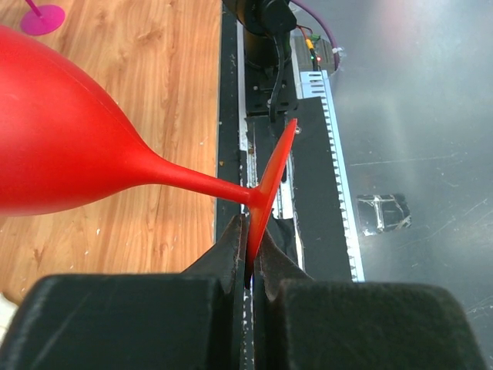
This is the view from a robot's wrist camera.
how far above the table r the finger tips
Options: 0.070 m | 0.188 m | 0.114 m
0.188 m

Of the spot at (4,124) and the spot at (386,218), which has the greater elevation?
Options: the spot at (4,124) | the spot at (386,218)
the spot at (4,124)

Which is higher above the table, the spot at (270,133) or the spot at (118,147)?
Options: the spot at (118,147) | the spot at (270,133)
the spot at (118,147)

